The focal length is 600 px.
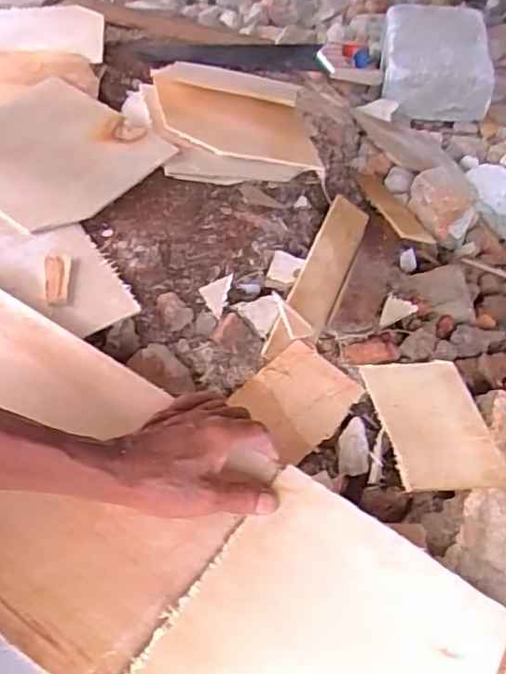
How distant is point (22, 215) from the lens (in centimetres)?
69.4

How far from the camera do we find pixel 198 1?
1.36 m

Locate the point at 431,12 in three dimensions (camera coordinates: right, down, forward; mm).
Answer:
(345, -626, 1179)

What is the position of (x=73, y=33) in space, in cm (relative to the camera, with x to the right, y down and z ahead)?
(-28.2, -47.7, 96.0)

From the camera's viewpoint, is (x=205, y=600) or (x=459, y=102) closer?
(x=205, y=600)

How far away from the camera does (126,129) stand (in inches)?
30.94

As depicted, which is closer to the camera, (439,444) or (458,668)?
(458,668)

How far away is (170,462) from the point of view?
411mm

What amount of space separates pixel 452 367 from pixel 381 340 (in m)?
0.09

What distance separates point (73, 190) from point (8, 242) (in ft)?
0.33

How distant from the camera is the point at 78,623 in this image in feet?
1.26

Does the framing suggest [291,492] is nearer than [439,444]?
Yes

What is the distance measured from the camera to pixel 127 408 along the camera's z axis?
1.669ft

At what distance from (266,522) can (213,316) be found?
12.23 inches

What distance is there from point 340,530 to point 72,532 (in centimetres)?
19.5

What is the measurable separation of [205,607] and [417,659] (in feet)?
0.47

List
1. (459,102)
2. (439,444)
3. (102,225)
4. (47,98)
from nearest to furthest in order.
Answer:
1. (439,444)
2. (102,225)
3. (47,98)
4. (459,102)

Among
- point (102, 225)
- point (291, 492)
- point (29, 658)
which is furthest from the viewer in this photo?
point (102, 225)

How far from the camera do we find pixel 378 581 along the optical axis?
419mm

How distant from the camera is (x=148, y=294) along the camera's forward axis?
677 mm

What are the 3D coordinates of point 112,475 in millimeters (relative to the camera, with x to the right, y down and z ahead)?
(-93, 91, 394)

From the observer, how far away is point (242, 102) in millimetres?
869

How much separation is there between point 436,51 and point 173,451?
1.00 m
